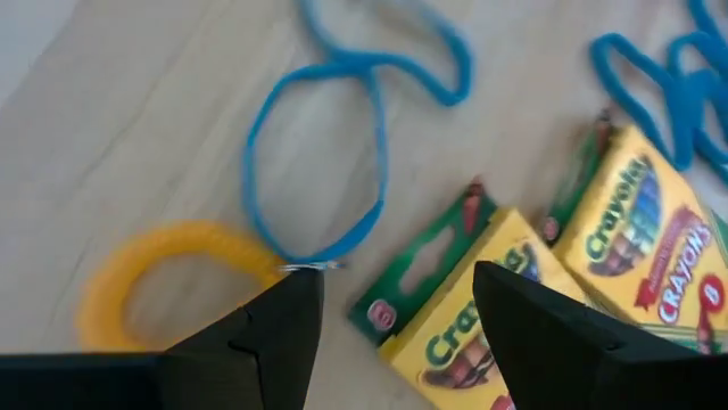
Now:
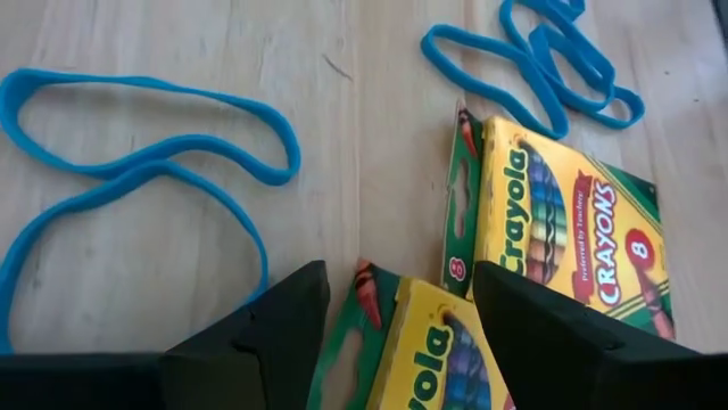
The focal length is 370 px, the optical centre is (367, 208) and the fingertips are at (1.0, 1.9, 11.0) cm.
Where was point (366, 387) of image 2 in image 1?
[444, 273]
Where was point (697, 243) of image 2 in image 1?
out of view
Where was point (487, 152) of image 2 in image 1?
[612, 150]
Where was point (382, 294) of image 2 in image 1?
[481, 212]
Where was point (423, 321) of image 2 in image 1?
[508, 241]
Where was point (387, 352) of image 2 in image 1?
[473, 256]
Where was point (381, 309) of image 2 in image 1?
[476, 222]
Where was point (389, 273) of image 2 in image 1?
[491, 201]
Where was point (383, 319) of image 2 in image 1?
[474, 230]
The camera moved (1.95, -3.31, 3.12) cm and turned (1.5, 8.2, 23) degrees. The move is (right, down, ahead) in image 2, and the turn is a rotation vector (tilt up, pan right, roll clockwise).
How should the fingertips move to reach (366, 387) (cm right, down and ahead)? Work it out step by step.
Same point in image 1: (444, 273)
Lens distortion: small
With the camera's turn undone = (444, 273) rotated by (-1.5, -8.2, -23) degrees = (412, 257)
Disparity in y = 257 − 387 = -130 px
Pixels from centre = 257 − 208 = 49 px
Depth = (focal length × move down − pixels from centre × move ahead) ÷ disparity = (370 × (-3.31) − 49 × 3.12) ÷ (-130) = (-1224.7 − 152.88) ÷ (-130) = -1377.58 ÷ (-130) = 10.6 cm
Right of the camera = (x − centre x) × depth ÷ focal length = (366 − 367) × 10.6 ÷ 370 = 0.0 cm
Down from the camera = (y − centre y) × depth ÷ focal length = (387 − 208) × 10.6 ÷ 370 = 5.1 cm
From the fingertips = (right, down, depth) − fingertips = (0.0, 5.1, 10.6) − (1.0, 1.9, 11.0) = (-1.0, 3.2, -0.4) cm
Between the fingers? no
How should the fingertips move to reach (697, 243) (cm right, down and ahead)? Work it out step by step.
Same point in image 1: out of view, so can't triangulate
Estimated depth ≈ 19.4 cm
Right of the camera ≈ 17.6 cm
Down from the camera ≈ 1.8 cm
From the fingertips = (right, down, depth) − fingertips = (17.6, 1.8, 19.4) − (1.0, 1.9, 11.0) = (16.6, -0.1, 8.4) cm
Between the fingers? no
